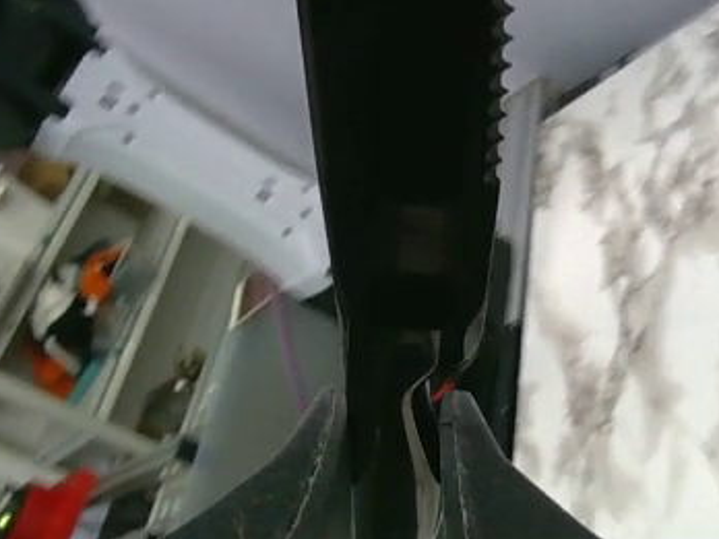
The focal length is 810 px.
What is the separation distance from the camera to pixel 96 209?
8.465 ft

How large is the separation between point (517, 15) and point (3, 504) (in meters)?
0.90

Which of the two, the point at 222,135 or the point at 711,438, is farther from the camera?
the point at 222,135

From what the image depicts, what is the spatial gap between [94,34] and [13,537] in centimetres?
82.2

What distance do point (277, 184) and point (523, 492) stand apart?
440 mm

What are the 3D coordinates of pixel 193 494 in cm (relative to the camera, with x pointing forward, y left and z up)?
(91.1, 18.3, -25.0)

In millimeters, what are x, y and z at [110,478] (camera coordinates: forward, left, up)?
(1111, 332, -281)

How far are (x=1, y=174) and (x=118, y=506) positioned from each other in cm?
144.5

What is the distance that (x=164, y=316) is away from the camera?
2493mm

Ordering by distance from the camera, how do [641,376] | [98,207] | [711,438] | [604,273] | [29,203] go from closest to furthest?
[711,438], [641,376], [604,273], [29,203], [98,207]

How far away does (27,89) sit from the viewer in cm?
46.0

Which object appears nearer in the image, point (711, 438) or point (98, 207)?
point (711, 438)

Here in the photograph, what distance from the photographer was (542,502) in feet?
0.29

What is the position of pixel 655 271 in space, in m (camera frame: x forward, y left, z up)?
(0.510, -0.192, -0.001)

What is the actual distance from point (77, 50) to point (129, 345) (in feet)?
6.11

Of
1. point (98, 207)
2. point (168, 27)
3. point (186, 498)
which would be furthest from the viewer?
point (98, 207)

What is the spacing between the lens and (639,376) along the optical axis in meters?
0.48

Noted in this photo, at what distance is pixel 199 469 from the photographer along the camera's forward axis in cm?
93.2

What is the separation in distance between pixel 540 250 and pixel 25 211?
1.94 m

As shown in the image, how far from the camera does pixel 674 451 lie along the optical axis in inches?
16.81

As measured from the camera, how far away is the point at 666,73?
0.61m

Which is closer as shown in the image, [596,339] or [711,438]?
[711,438]

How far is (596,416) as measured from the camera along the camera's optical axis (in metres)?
0.49
